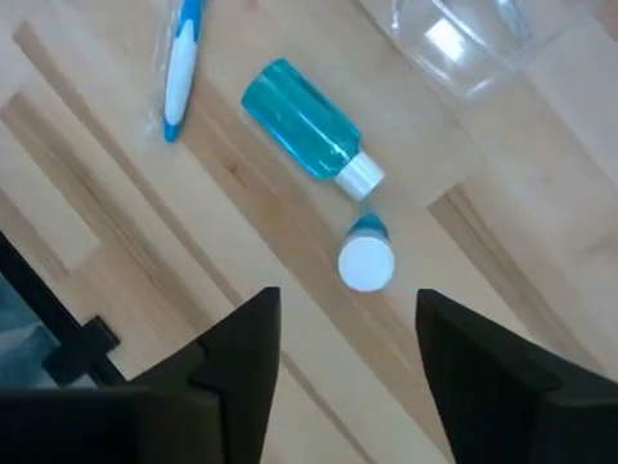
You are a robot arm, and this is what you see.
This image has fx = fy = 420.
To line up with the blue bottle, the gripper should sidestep left.
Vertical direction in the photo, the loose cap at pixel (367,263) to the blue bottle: up.
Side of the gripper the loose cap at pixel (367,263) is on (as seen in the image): right
